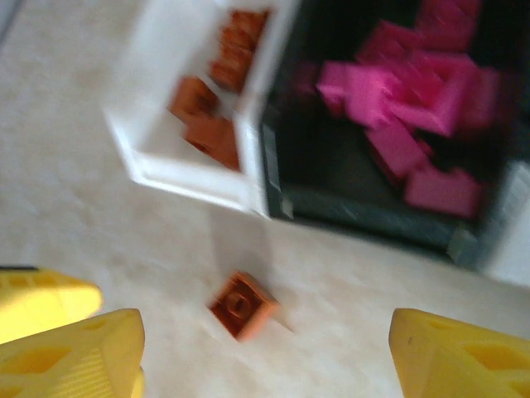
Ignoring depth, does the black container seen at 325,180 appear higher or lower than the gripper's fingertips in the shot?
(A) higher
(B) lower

(A) higher

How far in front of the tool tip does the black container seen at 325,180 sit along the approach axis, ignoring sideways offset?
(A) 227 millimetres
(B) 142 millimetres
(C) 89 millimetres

(B) 142 millimetres

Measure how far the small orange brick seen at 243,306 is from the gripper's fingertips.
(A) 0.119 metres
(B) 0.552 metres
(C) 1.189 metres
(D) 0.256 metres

(A) 0.119 metres

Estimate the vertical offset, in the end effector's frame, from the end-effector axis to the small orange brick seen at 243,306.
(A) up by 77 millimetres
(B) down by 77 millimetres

(B) down by 77 millimetres

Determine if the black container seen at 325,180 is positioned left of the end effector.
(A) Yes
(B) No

(B) No

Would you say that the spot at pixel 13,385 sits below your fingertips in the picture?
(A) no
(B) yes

(B) yes

